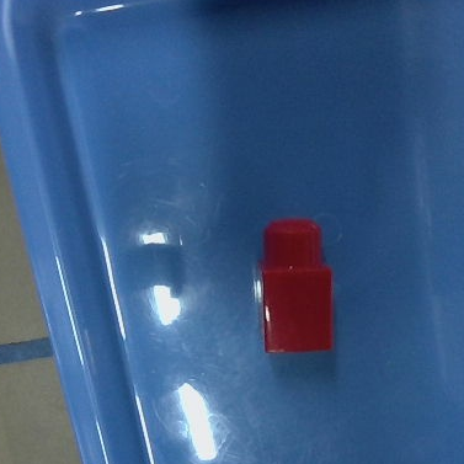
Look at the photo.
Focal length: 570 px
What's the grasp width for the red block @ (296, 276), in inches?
1.2

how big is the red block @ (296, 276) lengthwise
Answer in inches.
2.4

